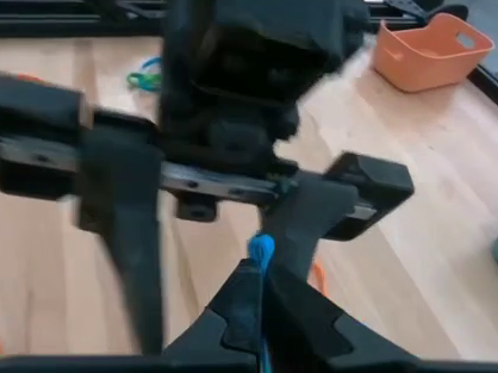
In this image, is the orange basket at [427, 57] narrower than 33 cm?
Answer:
yes
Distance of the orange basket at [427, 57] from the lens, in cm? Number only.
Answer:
48.2
